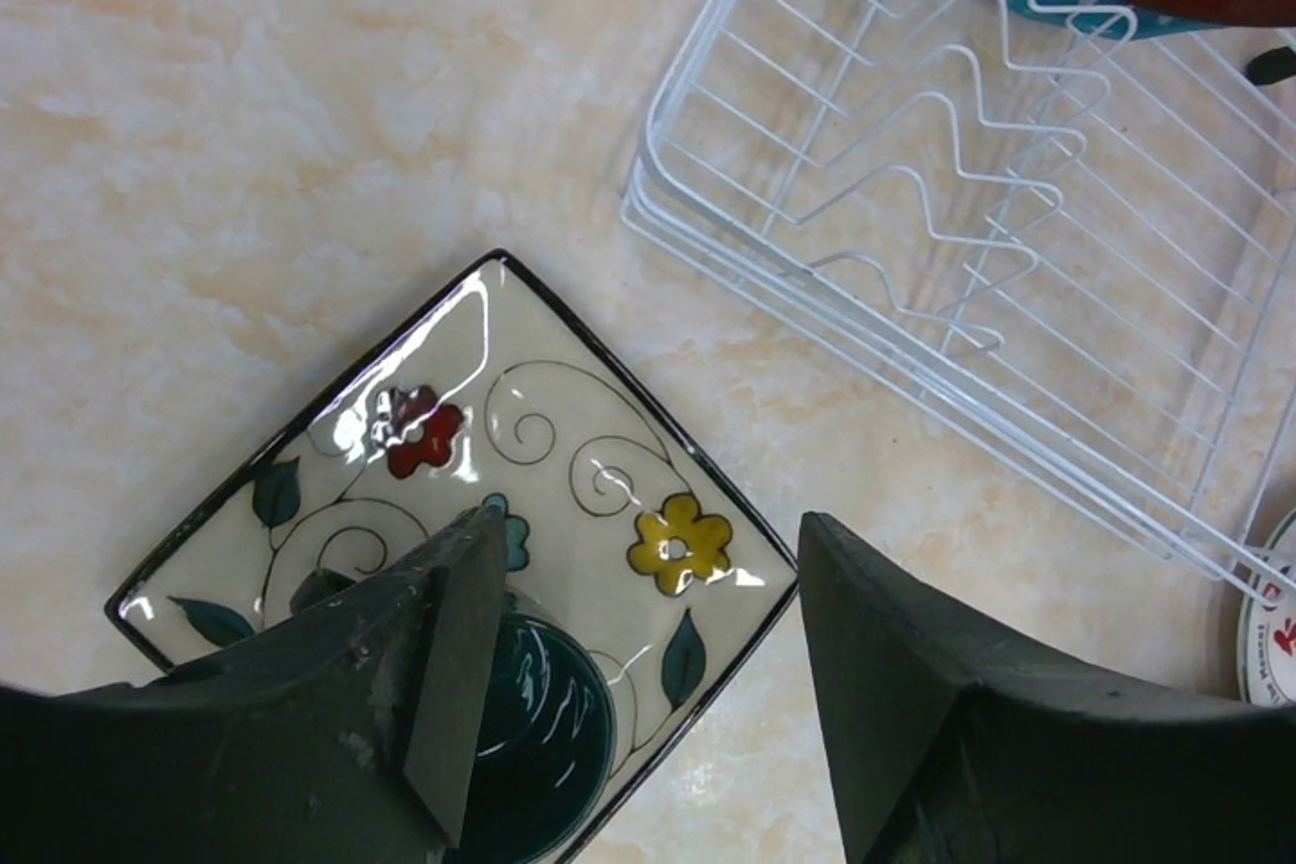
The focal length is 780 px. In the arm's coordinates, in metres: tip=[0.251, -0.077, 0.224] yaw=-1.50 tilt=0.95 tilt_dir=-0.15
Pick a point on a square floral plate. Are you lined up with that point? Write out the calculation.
Square floral plate: at (488, 413)
Going straight down, the gripper lands at: (506, 497)
Offset right in the picture ≈ -0.009 m
Offset up in the picture ≈ 0.037 m
Picture right, in the arm's axes = (cos(yaw), sin(yaw)) = (cos(-1.50), sin(-1.50)) = (0.071, -0.997)
Picture up, in the arm's axes = (-sin(yaw), cos(yaw)) = (0.997, 0.071)
Move = offset right × picture right + offset up × picture up = -0.009 × (0.071, -0.997) + 0.037 × (0.997, 0.071) = (0.036, 0.012) m
Target = tip + move = (0.251, -0.077) + (0.036, 0.012) = (0.287, -0.065) m
Length of the move = √(0.036² + 0.012²) = 0.038 m
Lined up (within 0.02 m)? 0.038 ≥ 0.02, so no
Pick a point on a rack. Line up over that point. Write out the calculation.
Rack: at (1017, 202)
Going straight down, the gripper lands at: (506, 497)
Offset right in the picture ≈ 0.280 m
Offset up in the picture ≈ 0.163 m
Picture right, in the arm's axes = (cos(yaw), sin(yaw)) = (cos(-1.50), sin(-1.50)) = (0.071, -0.997)
Picture up, in the arm's axes = (-sin(yaw), cos(yaw)) = (0.997, 0.071)
Move = offset right × picture right + offset up × picture up = 0.280 × (0.071, -0.997) + 0.163 × (0.997, 0.071) = (0.182, -0.268) m
Target = tip + move = (0.251, -0.077) + (0.182, -0.268) = (0.433, -0.345) m
Length of the move = √(0.182² + (-0.268)²) = 0.324 m
Lined up already (within 0.02 m)? 0.324 ≥ 0.02, so no
